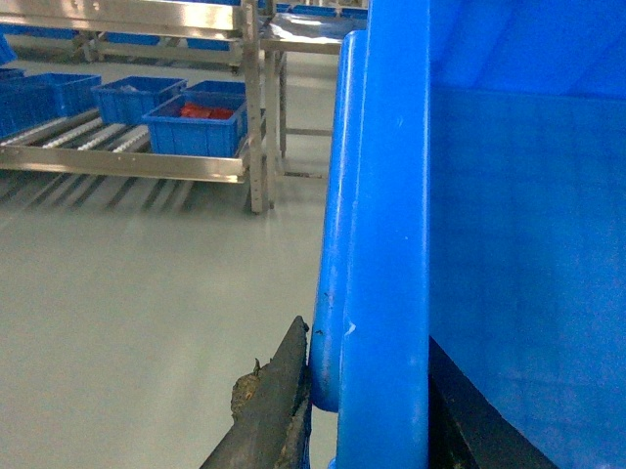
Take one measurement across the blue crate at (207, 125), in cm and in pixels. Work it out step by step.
True size ≈ 39.0 cm
Endpoints: (148, 125), (245, 125)
Apparent size = 245 − 148 = 97 px
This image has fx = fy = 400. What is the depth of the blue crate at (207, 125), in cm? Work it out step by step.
Distance = focal length × true size / apparent size = 400 × 39.0 / 97 = 160.8 cm
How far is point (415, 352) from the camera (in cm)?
7.0
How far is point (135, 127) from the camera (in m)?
2.019
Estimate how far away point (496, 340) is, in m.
0.231
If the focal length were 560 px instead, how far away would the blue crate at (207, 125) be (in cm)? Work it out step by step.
Distance = focal length × true size / apparent size = 560 × 39.0 / 97 = 225.2 cm
